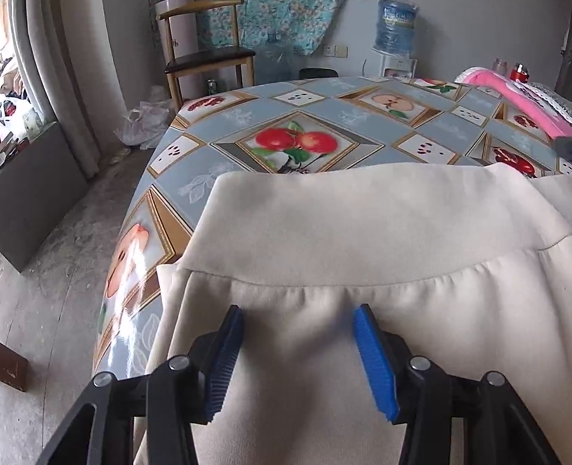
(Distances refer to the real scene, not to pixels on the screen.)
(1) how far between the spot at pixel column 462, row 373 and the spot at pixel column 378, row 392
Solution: 5.6 cm.
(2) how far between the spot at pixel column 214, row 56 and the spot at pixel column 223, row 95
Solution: 82.8 cm.
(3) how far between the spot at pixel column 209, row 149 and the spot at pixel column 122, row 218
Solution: 83.9 cm.
